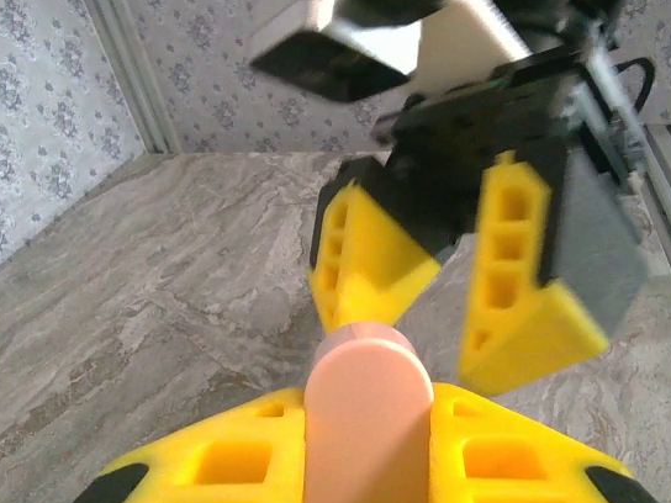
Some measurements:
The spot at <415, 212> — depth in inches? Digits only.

7.9

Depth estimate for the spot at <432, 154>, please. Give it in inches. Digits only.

7.1

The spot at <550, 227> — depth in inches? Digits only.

4.7

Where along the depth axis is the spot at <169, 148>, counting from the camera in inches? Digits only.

33.1

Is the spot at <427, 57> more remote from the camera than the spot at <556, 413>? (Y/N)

N.

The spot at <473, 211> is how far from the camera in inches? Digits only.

7.8

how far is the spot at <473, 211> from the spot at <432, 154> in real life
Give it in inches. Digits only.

1.4

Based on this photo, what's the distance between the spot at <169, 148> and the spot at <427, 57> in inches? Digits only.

29.7

